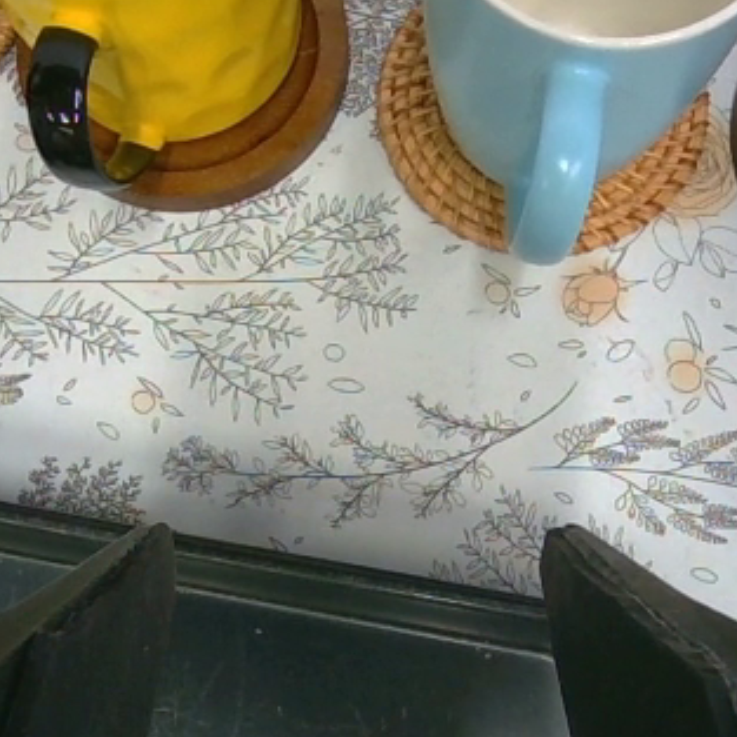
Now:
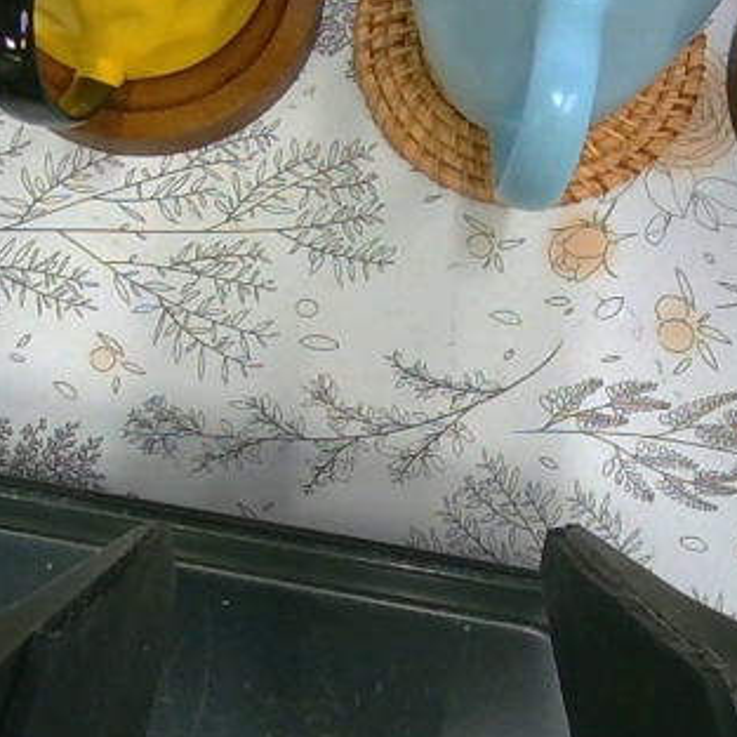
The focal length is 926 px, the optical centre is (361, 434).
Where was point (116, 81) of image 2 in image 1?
[157, 144]
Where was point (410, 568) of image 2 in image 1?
[433, 598]
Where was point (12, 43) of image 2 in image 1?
[67, 118]
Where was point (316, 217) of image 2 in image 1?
[343, 267]
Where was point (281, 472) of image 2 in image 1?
[310, 507]
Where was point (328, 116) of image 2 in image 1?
[353, 173]
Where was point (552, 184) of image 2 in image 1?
[560, 241]
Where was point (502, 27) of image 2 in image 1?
[513, 98]
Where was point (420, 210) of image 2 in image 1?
[440, 260]
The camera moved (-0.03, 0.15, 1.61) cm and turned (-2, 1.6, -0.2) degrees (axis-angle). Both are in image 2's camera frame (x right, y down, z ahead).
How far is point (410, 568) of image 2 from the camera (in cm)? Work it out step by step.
In image 1: (433, 598)
Lens distortion: small
Without the rotation = (433, 598) rotated by (2, -1.6, 0.2) degrees = (406, 565)
Disparity in x = 406 - 410 = -4 px, too small to triangulate
Depth by eye: about 24.1 cm
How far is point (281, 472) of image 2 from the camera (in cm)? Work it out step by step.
In image 1: (310, 507)
Lens distortion: small
Without the rotation = (310, 507) rotated by (2, -1.6, 0.2) degrees = (284, 474)
Disparity in x = 284 - 281 = 3 px, too small to triangulate
Depth by eye: about 26.7 cm
